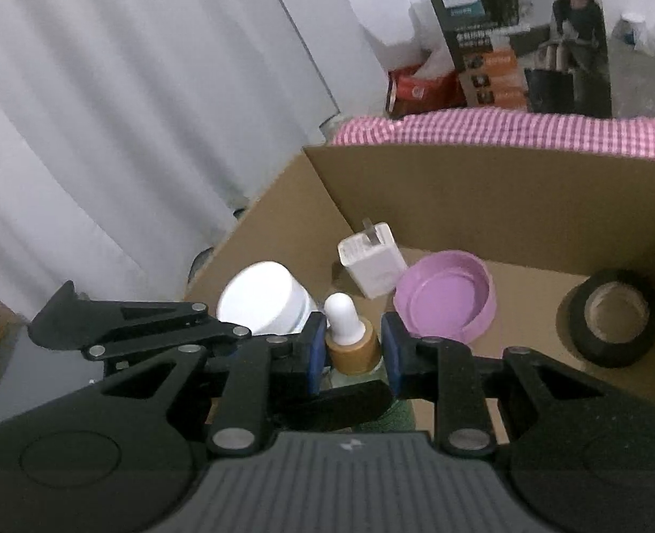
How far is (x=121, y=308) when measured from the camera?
178 mm

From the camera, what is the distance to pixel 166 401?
2.67 inches

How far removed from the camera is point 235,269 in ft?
0.92

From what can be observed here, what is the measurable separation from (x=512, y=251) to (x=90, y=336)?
273mm

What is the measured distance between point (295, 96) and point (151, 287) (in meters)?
0.86

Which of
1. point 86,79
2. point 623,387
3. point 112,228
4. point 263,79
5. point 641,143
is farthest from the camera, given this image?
point 263,79

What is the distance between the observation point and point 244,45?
1.21 meters

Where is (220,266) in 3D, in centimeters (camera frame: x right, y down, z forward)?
(-7.5, 0.1, 27.0)

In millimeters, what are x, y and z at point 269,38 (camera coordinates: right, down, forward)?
(-222, -821, 1267)

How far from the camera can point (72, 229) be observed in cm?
94.8

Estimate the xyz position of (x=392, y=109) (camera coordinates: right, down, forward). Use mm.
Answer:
(233, -572, 1356)

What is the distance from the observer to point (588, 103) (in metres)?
0.86

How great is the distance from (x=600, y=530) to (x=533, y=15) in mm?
1082

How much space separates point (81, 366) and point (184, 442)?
114 millimetres

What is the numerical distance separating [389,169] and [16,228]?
3.472 ft

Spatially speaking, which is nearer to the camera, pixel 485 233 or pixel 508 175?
pixel 508 175

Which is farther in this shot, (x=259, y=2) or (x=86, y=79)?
(x=259, y=2)

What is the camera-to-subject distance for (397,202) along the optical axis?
302 mm

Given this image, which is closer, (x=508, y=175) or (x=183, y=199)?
(x=508, y=175)

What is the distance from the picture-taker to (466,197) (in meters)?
0.26

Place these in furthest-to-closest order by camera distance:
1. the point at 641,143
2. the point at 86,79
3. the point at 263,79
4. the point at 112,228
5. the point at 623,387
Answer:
the point at 263,79
the point at 112,228
the point at 86,79
the point at 641,143
the point at 623,387

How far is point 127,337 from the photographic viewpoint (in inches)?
6.61

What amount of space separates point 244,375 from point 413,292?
9.09 inches
